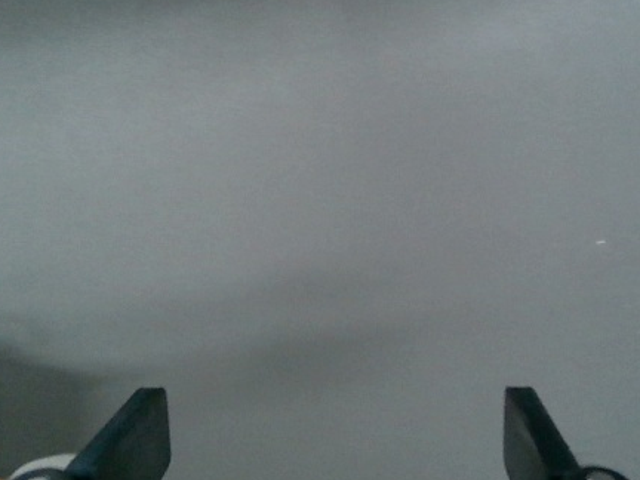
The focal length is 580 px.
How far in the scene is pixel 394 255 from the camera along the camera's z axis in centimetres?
56.9

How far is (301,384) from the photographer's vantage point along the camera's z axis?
2.033 ft

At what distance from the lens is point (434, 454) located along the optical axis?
0.62 metres

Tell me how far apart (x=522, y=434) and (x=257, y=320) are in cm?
49.3

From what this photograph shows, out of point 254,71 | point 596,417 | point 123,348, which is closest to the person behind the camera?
point 254,71

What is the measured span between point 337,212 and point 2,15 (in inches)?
14.97

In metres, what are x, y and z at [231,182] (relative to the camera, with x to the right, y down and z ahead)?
(-0.087, -0.057, 0.575)

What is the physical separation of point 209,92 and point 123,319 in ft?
0.85

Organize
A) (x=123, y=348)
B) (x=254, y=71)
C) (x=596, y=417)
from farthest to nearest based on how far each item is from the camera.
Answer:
1. (x=123, y=348)
2. (x=596, y=417)
3. (x=254, y=71)

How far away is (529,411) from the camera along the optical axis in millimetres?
132

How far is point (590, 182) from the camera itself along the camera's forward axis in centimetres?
52.3

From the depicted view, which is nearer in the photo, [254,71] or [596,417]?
[254,71]

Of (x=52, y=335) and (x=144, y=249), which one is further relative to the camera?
(x=52, y=335)

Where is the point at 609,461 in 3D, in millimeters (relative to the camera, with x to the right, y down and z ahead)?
(304, 233, 592)

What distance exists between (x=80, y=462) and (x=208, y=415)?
0.55 metres

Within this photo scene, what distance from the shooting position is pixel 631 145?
509 millimetres

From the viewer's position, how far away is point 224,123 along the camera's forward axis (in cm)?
56.1

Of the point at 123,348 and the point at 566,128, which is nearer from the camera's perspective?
the point at 566,128

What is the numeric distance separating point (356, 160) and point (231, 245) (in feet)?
0.51

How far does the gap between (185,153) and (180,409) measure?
28.1cm

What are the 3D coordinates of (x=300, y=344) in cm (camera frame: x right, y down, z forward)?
(-2.0, 10.8, 60.8)

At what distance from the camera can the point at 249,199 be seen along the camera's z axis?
22.69 inches

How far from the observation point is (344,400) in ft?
2.02
